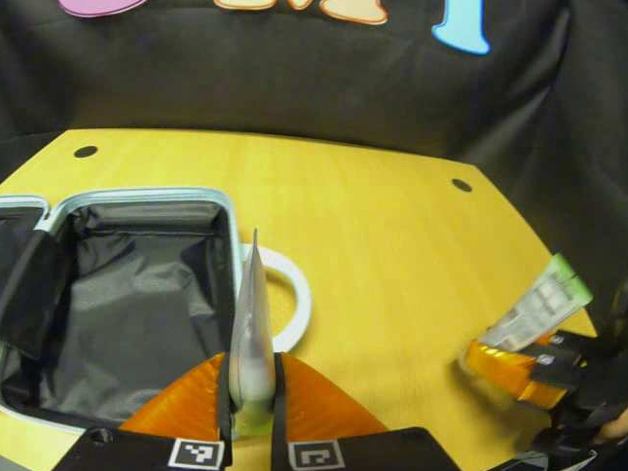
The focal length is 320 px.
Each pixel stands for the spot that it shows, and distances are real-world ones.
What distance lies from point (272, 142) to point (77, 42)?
0.508m

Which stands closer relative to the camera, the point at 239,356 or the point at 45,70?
the point at 239,356

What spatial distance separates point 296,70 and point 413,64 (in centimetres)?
26.3

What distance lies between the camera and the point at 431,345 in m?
0.322

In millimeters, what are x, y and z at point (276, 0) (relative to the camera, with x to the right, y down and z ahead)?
(-43, -493, 418)

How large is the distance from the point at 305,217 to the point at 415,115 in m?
0.437

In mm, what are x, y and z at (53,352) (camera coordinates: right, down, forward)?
(-240, 132, 198)

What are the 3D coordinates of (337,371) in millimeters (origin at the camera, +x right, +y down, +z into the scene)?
(28, 150, 279)

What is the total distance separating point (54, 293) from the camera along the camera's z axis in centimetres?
22.5

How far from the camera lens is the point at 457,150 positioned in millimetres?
748

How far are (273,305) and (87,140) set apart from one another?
1.970 ft

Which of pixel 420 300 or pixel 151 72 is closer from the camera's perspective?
pixel 420 300

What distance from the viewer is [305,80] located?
1.857ft

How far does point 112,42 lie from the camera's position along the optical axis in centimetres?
40.4

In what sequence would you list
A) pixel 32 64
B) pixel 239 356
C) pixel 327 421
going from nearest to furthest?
pixel 327 421 → pixel 239 356 → pixel 32 64

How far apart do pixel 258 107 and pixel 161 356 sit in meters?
0.567

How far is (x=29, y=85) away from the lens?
0.401m

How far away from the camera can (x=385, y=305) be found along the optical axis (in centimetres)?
35.7

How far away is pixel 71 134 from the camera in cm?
54.4

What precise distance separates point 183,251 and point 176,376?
0.160 metres

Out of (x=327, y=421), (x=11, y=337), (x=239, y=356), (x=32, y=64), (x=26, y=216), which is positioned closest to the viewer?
(x=327, y=421)

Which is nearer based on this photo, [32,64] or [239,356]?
[239,356]

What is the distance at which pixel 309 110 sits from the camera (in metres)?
0.624
